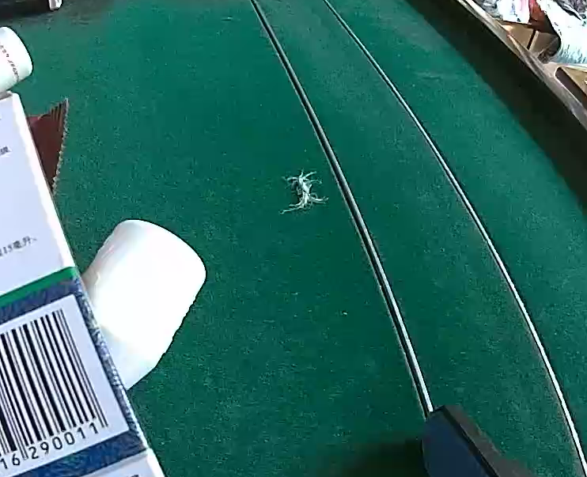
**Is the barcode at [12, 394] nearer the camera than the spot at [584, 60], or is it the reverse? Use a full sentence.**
In the depth comparison of the barcode at [12, 394] and the spot at [584, 60], the closer one is the barcode at [12, 394].

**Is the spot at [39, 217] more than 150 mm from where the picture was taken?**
no

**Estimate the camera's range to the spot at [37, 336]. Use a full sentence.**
Seen from the camera, the spot at [37, 336] lies at a depth of 61 mm.

